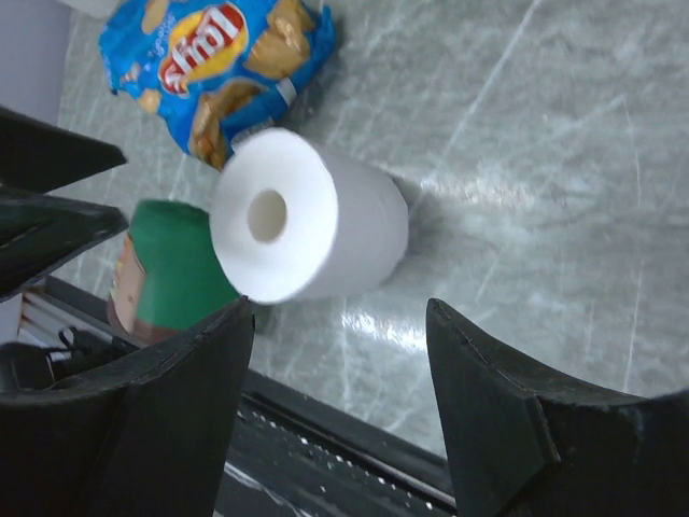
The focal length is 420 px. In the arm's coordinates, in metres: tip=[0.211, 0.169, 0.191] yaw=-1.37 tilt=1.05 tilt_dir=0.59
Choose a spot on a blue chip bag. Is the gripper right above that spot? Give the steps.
Blue chip bag: pixel (221, 69)
Spot straight below the gripper: (489, 295)
Gap right in the image ≈ -0.207 m
Gap up in the image ≈ 0.193 m
Image right, in the arm's axes = (cos(yaw), sin(yaw)) = (cos(-1.37), sin(-1.37)) = (0.199, -0.980)
Image up, in the arm's axes = (-sin(yaw), cos(yaw)) = (0.980, 0.199)
Move = gap right × image right + gap up × image up = -0.207 × (0.199, -0.980) + 0.193 × (0.980, 0.199) = (0.148, 0.241) m
Goal = tip + move = (0.211, 0.169) + (0.148, 0.241) = (0.359, 0.410) m
Length of the move = √(0.148² + 0.241²) = 0.283 m
Lined up (within 0.02 m)? 0.283 ≥ 0.02, so no
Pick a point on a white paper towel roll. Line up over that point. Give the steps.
White paper towel roll: pixel (309, 223)
Spot straight below the gripper: (489, 295)
Gap right in the image ≈ -0.077 m
Gap up in the image ≈ 0.044 m
Image right, in the arm's axes = (cos(yaw), sin(yaw)) = (cos(-1.37), sin(-1.37)) = (0.199, -0.980)
Image up, in the arm's axes = (-sin(yaw), cos(yaw)) = (0.980, 0.199)
Move = gap right × image right + gap up × image up = -0.077 × (0.199, -0.980) + 0.044 × (0.980, 0.199) = (0.028, 0.084) m
Goal = tip + move = (0.211, 0.169) + (0.028, 0.084) = (0.239, 0.253) m
Length of the move = √(0.028² + 0.084²) = 0.089 m
Lined up to begin with (within 0.02 m)? 0.089 ≥ 0.02, so no
